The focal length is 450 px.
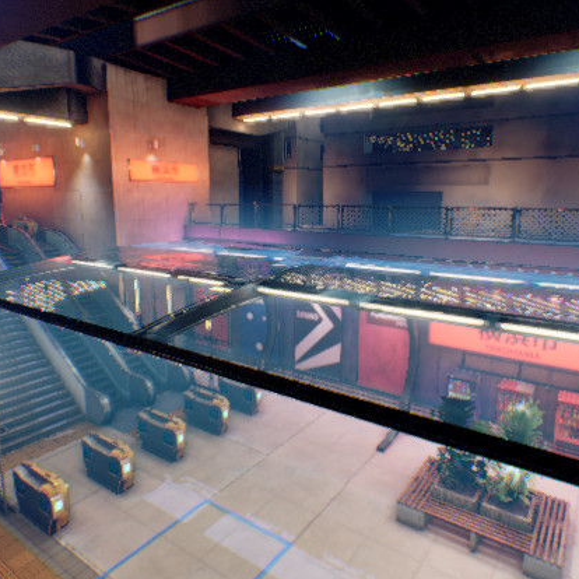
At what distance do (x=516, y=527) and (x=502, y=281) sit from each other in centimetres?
641

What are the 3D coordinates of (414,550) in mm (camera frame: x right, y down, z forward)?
(3165, 6513, 11460)

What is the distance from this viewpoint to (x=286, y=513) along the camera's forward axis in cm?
1288

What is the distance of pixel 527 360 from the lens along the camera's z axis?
16.0 meters

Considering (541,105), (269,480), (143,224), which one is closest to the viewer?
(269,480)

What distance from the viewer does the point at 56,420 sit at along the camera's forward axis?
58.7 ft

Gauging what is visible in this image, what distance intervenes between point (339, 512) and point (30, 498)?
8.48 metres

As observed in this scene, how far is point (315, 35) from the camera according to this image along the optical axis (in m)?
18.0

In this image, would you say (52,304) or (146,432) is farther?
(52,304)

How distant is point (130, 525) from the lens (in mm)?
12624

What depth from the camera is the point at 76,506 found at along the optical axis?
13.4 m

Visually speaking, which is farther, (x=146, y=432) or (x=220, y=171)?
(x=220, y=171)

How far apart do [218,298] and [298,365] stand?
48.5ft

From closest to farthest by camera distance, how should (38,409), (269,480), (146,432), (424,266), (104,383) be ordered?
(424,266) < (269,480) < (146,432) < (38,409) < (104,383)

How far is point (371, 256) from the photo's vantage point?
13327 millimetres

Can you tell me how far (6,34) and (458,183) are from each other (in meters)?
32.1

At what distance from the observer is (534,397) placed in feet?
53.6

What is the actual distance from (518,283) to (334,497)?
8.25m

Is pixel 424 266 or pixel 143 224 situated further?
pixel 143 224

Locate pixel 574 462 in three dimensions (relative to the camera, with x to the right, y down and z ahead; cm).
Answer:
(233, 140, 364)

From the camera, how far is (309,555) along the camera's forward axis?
37.4 feet

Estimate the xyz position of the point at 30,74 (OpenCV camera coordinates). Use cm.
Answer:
(-1098, -916, 1906)

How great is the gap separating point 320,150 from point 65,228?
31875mm
